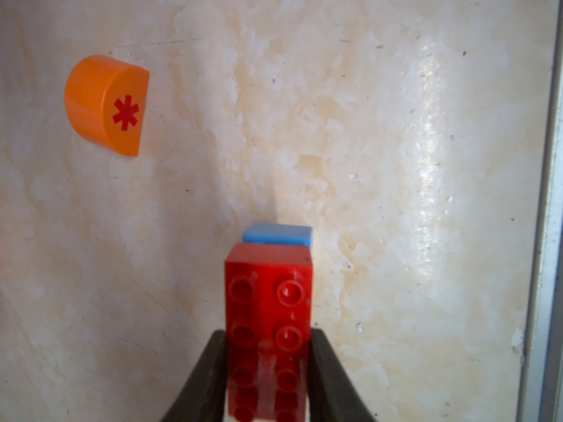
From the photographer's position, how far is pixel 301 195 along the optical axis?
17.6 centimetres

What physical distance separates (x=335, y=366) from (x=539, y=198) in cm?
16.9

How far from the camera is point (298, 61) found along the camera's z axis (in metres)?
0.158

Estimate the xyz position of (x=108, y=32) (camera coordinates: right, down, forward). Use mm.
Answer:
(-134, -129, 174)

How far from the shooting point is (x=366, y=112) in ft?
0.520

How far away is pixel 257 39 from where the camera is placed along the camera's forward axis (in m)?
0.159

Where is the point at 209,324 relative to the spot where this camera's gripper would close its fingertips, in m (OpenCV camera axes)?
(-0.059, 0.047, 0.117)

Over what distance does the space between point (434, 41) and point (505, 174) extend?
0.285 ft

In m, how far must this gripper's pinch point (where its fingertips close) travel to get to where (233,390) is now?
0.019

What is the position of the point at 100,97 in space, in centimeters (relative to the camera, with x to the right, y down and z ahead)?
(-11.8, -6.9, 14.6)

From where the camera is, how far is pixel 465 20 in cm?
14.2

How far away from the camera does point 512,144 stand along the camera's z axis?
151mm

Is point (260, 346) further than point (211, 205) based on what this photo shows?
No

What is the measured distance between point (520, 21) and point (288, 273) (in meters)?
0.184

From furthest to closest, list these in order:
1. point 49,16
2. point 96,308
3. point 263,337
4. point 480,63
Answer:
1. point 96,308
2. point 49,16
3. point 480,63
4. point 263,337

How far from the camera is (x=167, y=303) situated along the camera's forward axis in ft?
0.706

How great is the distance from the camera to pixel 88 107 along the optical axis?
148mm

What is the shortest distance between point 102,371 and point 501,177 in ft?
1.281

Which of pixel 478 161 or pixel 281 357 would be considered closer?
pixel 281 357

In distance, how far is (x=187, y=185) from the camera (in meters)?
0.189

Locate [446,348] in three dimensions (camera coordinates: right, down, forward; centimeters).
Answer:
(11.9, 9.4, 18.2)

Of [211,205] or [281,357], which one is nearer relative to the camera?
[281,357]

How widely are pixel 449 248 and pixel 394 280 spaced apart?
0.040 m

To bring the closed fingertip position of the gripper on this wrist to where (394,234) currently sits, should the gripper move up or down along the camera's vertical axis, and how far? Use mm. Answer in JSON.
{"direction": "up", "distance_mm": 35}

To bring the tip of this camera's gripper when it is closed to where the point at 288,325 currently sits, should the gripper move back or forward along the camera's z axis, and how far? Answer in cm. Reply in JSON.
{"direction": "back", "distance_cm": 2.0}

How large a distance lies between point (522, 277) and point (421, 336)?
0.237 ft

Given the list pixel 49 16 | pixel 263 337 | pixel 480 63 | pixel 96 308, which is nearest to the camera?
pixel 263 337
